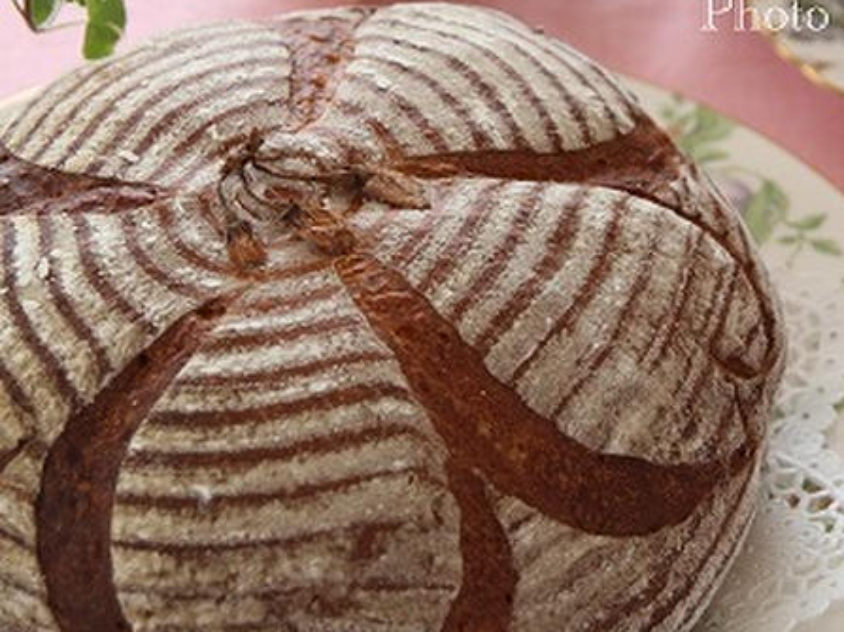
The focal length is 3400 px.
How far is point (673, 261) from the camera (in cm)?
82.3
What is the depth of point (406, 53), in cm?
85.6
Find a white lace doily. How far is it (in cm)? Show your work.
Pixel: (807, 483)
Endpoints: (792, 631), (833, 280)
Span in the image = sqrt((833 - 792)^2 + (631 - 280)^2) = 353 px
Real span ≈ 8.9 cm
Distance from the camera = focal length * real span / span in the image = 3400 * 8.9 / 353 = 85.7 cm
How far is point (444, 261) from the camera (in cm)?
80.2
